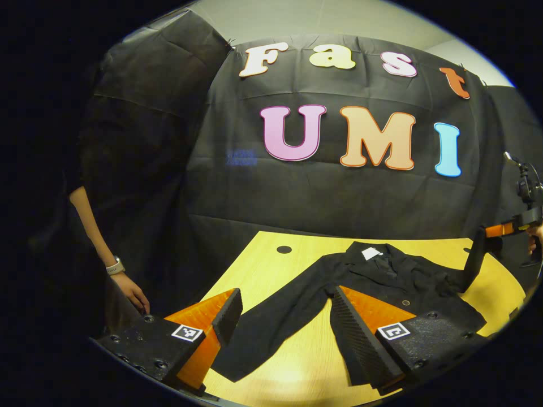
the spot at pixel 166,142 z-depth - 64.5cm.
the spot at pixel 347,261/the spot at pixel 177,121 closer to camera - The spot at pixel 347,261.
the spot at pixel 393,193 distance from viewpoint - 64.5cm.
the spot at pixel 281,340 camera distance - 23.9cm.
